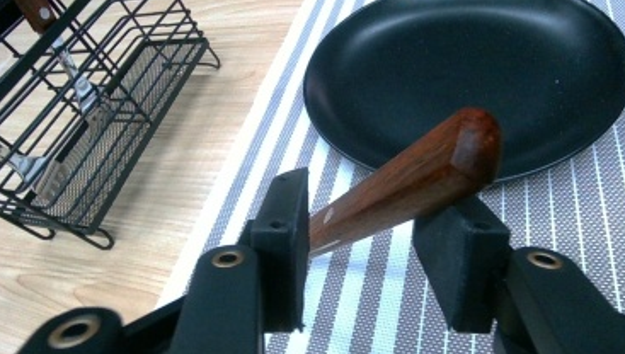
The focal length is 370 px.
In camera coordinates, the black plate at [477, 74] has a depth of 27.0 centimetres.
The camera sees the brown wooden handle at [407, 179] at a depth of 8.3 centimetres.
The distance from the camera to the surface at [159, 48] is 37.7 centimetres.
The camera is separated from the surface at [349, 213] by 11.6 centimetres.
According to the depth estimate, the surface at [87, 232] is 26.3 centimetres from the camera.
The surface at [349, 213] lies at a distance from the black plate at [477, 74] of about 20.9 centimetres.
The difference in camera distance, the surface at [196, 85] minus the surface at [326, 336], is 17.2 centimetres.
